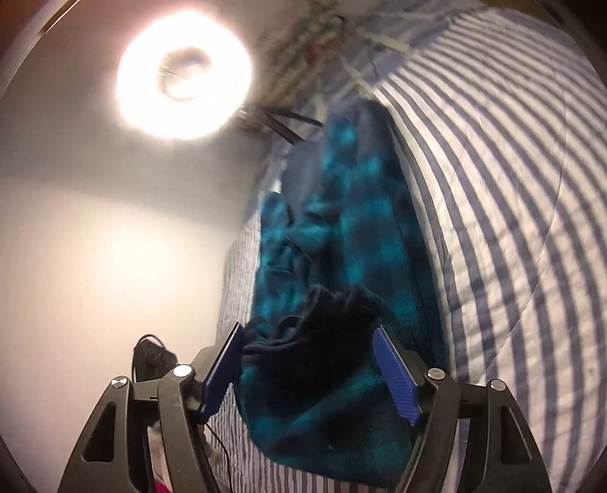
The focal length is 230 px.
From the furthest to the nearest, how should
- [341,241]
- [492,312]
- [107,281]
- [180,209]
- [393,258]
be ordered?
[180,209], [107,281], [341,241], [393,258], [492,312]

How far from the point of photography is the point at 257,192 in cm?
82.1

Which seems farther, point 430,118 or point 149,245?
point 149,245

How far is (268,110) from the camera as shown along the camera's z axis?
431 millimetres

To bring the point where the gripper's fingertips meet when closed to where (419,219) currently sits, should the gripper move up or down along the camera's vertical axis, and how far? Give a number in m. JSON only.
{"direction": "up", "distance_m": 0.072}

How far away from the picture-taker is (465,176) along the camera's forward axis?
162mm

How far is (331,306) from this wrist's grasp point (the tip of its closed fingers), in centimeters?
3.4

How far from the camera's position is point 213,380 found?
0.237 feet

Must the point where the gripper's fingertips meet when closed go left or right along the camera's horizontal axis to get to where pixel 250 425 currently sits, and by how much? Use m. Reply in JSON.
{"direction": "left", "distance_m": 0.052}

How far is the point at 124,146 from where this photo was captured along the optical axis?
0.63 m

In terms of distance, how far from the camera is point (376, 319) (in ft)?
0.53

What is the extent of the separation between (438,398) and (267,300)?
283 millimetres

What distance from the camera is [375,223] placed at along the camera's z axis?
0.671 feet

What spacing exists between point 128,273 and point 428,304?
0.72m

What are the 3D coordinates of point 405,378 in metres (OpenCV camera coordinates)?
(0.038, 0.045, 0.072)

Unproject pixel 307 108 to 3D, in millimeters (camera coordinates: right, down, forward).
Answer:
(10, -507, 674)

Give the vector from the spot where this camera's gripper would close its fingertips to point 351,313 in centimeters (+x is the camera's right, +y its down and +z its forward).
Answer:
(3.2, 0.3, 3.0)

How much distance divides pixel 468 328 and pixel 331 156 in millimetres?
257

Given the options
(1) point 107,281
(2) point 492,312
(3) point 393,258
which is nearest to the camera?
(2) point 492,312

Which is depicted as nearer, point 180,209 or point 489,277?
point 489,277

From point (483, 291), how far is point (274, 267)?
0.26 meters

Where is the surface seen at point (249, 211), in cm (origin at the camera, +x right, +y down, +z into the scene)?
(-19.9, -16.8, 81.5)

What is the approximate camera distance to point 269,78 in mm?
760

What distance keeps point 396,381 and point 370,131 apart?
0.27 meters

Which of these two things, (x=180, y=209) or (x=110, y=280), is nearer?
(x=110, y=280)

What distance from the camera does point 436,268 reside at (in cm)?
16.9

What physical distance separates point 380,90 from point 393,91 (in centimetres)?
5.5
